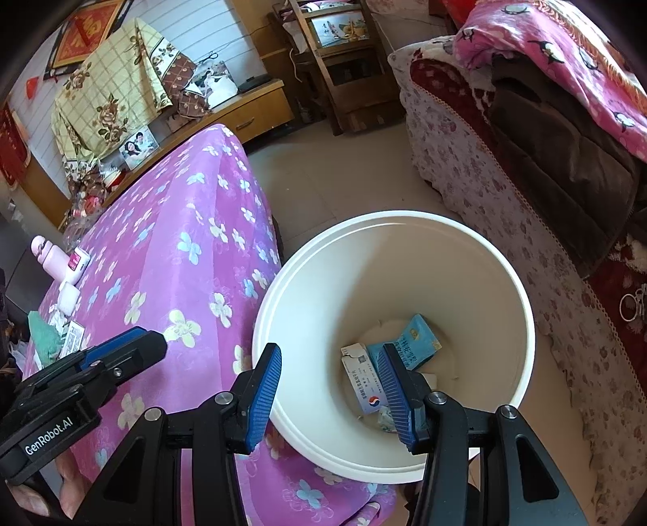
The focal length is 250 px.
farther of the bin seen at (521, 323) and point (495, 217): point (495, 217)
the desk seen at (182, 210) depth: 26.7 cm
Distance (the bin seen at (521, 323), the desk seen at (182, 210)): 38.7 cm
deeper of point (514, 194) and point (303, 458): point (514, 194)
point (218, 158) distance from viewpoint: 42.5 cm
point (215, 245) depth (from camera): 29.7 cm
